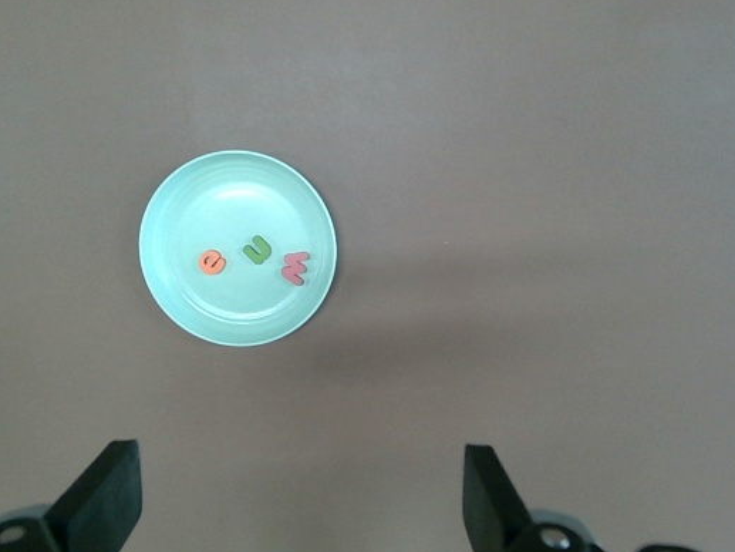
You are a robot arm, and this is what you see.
The scene depth at the surface at (196, 349) is 59.0 cm.
Relative to the camera, the surface at (256, 14) sits at a depth of 52.6 cm.
The estimated distance from the surface at (300, 400) to the surface at (256, 14) is 40.1 cm.
The picture puts the surface at (370, 177) at a depth of 56.0 cm.
The range from the camera to the surface at (705, 323) is 59.5 cm.
